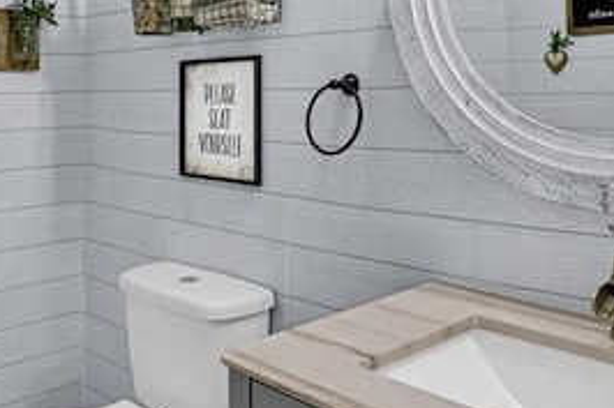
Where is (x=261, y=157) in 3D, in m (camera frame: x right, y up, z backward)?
(-0.13, 0.13, -1.90)

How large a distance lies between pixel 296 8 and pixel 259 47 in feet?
0.55

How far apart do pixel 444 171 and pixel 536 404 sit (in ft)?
1.59

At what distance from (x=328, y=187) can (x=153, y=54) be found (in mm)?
837

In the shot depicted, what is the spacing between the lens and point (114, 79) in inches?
93.3

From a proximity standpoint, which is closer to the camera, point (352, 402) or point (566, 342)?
point (352, 402)

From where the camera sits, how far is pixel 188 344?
1.85 meters

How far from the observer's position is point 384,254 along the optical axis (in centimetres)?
165

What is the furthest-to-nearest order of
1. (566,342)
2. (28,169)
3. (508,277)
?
1. (28,169)
2. (508,277)
3. (566,342)

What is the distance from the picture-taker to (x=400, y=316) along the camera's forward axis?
1336mm

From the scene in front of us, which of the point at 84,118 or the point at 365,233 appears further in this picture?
the point at 84,118

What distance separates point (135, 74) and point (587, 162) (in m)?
1.50

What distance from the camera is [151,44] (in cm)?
220

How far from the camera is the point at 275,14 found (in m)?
1.78

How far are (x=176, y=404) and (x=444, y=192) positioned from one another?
0.93 m

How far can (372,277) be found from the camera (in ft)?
5.53

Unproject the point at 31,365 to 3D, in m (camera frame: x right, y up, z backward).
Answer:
(-0.98, -0.57, -2.50)

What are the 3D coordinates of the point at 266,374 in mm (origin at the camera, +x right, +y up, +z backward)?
(-65, -250, -1087)

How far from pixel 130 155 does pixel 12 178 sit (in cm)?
43

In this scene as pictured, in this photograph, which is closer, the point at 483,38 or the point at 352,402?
the point at 352,402

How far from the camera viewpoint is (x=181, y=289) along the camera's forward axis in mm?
1883

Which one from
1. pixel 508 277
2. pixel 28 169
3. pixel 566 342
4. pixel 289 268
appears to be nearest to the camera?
pixel 566 342

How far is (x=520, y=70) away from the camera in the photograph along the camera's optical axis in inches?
53.7
